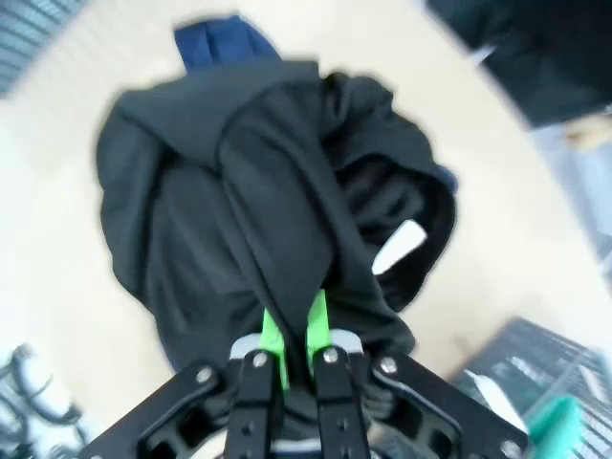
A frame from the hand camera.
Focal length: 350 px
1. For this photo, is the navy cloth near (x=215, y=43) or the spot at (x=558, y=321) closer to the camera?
The nearer one is the navy cloth near (x=215, y=43).
